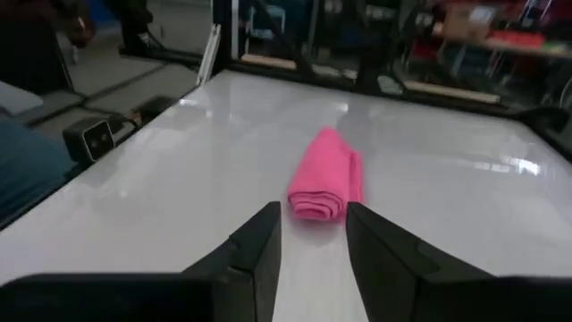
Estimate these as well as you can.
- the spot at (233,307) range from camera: 45 mm
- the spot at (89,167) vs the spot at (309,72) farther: The spot at (309,72)
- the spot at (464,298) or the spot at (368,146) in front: The spot at (464,298)
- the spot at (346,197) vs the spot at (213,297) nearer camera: The spot at (213,297)
